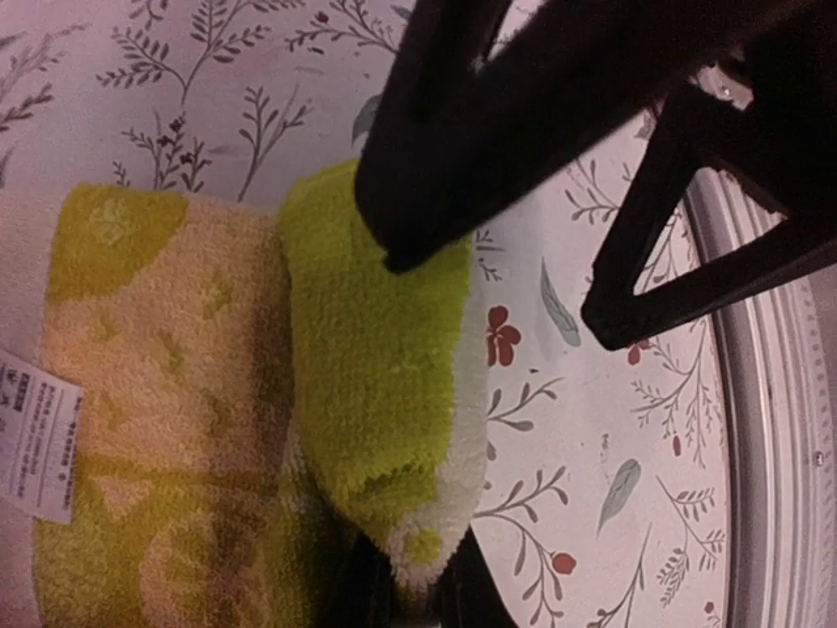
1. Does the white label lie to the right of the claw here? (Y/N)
N
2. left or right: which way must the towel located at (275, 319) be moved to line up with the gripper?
right
